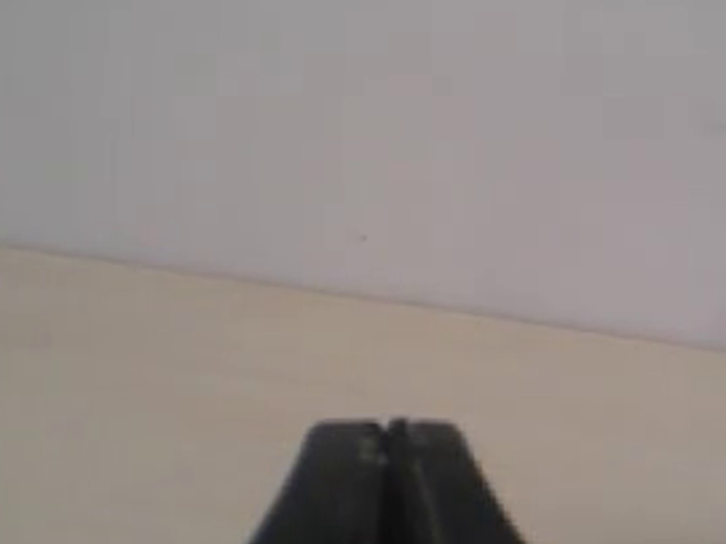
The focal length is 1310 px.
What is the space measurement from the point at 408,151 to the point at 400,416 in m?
0.151

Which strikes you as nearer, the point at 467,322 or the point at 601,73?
the point at 601,73

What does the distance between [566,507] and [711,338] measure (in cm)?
20.3

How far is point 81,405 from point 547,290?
26.2cm

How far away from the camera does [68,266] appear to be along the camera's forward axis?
0.712 metres

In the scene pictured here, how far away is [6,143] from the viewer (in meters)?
0.703

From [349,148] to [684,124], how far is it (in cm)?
17.3

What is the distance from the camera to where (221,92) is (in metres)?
0.681

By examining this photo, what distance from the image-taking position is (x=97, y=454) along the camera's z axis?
0.550 metres

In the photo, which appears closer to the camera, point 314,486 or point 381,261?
point 314,486

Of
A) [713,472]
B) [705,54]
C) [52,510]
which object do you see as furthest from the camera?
[705,54]

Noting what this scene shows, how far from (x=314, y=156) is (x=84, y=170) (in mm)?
125

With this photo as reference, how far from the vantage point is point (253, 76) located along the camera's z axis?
676 mm

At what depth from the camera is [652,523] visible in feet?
1.813

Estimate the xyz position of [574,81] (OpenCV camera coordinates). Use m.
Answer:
(0.108, -0.097, 0.663)

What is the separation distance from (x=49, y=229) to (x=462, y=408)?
25.4cm

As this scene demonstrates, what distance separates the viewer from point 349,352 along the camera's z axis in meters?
0.660

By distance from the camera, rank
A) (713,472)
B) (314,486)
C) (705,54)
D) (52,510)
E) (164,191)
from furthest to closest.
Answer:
(164,191) > (705,54) > (713,472) > (52,510) > (314,486)

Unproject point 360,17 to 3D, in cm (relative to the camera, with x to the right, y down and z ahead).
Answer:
(-0.1, -12.9, 65.8)

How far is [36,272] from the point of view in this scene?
2.308ft

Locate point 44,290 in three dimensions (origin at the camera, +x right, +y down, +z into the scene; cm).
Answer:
(-16.3, 0.9, 68.1)

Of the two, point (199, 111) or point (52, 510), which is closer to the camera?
point (52, 510)

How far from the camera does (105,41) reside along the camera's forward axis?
675 mm
